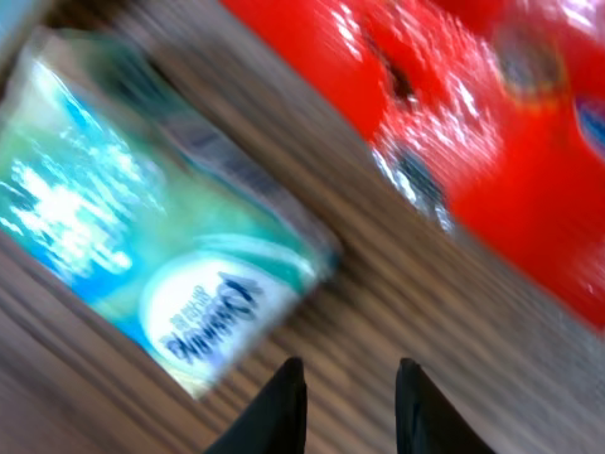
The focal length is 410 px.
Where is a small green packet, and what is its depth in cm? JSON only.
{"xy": [115, 183], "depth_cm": 8.0}
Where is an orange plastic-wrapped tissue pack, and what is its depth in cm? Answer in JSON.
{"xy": [551, 114], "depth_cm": 6.2}
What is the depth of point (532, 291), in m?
0.099
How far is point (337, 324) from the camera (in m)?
0.114
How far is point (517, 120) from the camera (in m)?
0.064
